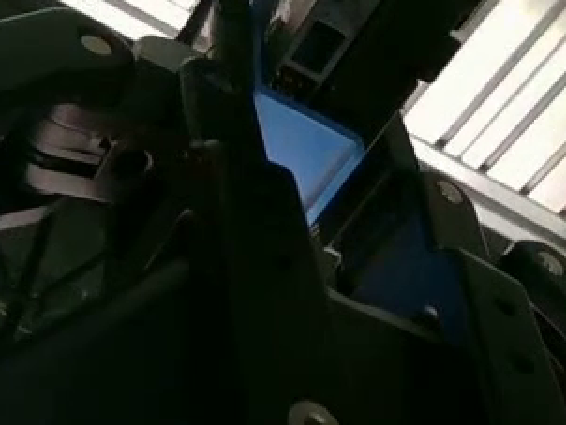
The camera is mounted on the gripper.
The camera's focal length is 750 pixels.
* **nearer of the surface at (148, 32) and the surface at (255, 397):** The surface at (255, 397)
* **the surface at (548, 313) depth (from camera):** 0.116 meters
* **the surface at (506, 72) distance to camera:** 0.503 meters
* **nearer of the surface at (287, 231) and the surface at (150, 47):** The surface at (287, 231)
